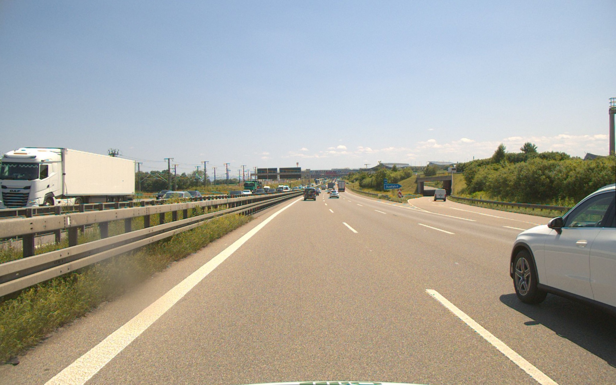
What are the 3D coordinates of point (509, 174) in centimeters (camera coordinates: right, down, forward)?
(2516, -187, 6624)

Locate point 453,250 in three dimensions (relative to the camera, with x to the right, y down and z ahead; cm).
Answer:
(382, 157, 1403)

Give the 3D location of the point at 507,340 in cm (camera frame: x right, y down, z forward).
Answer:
(204, 152, 545)

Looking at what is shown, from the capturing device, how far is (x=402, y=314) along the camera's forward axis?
6515 mm

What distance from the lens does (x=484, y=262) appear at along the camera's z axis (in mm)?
11537

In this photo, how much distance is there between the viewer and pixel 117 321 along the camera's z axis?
6.09 metres

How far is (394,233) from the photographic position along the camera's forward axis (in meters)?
19.5

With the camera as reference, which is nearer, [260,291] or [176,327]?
[176,327]

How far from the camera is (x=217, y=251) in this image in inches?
524

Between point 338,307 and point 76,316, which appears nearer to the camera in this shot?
point 76,316

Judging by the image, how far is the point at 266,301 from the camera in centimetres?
725

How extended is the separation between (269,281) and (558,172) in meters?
46.0

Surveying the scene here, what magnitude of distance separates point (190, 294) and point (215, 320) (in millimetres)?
1664

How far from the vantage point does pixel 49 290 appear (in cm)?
547

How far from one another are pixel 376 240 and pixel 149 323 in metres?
11.3

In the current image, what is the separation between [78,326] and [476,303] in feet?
17.0

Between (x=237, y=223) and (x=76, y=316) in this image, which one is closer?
(x=76, y=316)

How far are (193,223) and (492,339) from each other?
1108cm

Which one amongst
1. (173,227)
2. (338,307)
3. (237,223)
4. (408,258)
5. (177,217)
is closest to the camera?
(338,307)

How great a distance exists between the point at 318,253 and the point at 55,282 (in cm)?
722

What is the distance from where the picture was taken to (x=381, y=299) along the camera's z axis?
7.47 metres

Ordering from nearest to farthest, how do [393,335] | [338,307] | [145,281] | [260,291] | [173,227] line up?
[393,335] → [338,307] → [260,291] → [145,281] → [173,227]

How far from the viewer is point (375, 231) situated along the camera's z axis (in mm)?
20620
